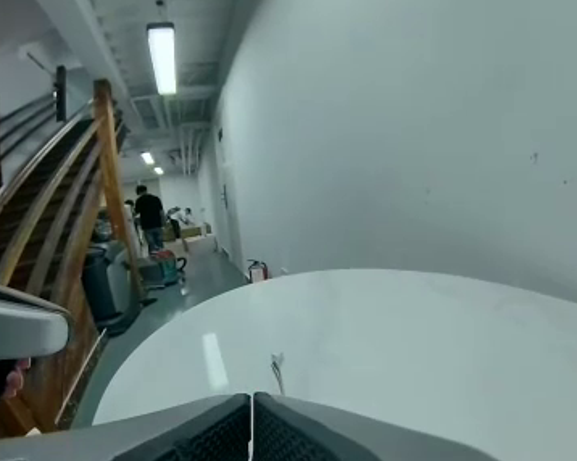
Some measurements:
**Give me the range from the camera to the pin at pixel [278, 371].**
0.21 m

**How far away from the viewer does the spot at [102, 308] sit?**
1.51 m

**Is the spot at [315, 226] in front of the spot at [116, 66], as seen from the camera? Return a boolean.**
true

